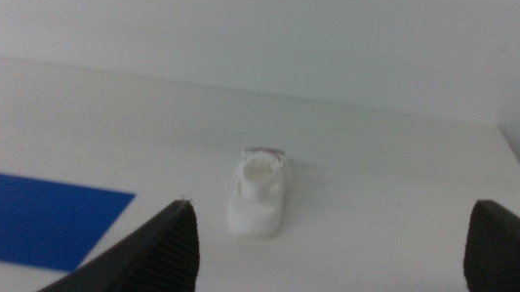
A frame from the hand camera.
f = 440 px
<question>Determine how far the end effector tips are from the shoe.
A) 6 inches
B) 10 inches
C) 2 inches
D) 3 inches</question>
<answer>B</answer>
